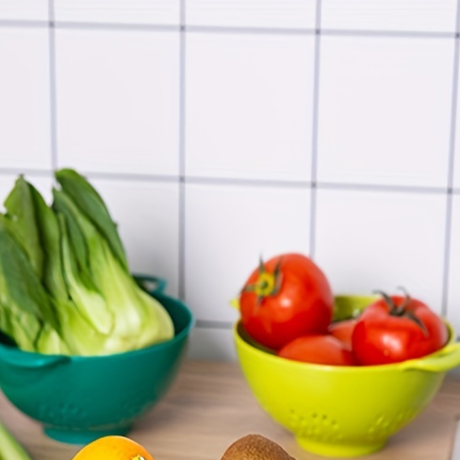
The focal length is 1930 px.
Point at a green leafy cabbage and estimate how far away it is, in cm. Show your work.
Position in the image: (66, 274)
Opposite edges: (6, 199), (132, 350)
Size in pixels = sqrt((132 - 6)^2 + (350 - 199)^2) = 197 px
Actual size ≈ 14.0 cm
Distance from the camera = focal length * actual size / size in pixels = 1930 * 14.0 / 197 = 137.2 cm
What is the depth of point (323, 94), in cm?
146.9
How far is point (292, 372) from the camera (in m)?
1.327
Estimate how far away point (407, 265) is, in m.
1.500
